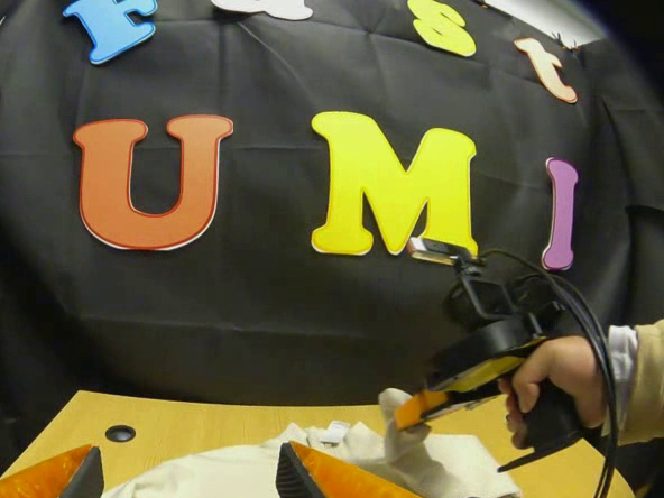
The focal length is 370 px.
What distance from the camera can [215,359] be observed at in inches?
23.09

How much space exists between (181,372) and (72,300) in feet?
0.853

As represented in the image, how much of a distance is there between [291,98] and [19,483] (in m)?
0.697

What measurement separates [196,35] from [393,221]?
569mm

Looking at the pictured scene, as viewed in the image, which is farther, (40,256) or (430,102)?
(430,102)

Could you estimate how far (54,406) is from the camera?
0.517 m

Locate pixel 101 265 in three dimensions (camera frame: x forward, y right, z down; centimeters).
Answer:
(53.4, -39.9, 2.3)

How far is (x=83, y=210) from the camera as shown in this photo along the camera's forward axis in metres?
0.527

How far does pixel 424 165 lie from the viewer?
65.9 cm

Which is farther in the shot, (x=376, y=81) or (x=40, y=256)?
(x=376, y=81)

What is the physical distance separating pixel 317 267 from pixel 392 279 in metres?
0.139

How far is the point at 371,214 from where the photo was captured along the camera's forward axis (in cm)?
63.8

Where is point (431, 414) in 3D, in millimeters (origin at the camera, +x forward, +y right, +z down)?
(313, 111, 171)

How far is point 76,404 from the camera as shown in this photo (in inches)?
18.27

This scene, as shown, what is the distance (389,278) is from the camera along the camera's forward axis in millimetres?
646

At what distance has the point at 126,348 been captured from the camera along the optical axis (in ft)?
1.784

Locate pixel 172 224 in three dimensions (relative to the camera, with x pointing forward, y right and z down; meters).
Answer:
(0.567, -0.267, -0.052)

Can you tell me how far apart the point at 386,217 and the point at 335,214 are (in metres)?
0.093

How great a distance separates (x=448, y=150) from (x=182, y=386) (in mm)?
731

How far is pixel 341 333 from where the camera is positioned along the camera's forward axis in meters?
0.637
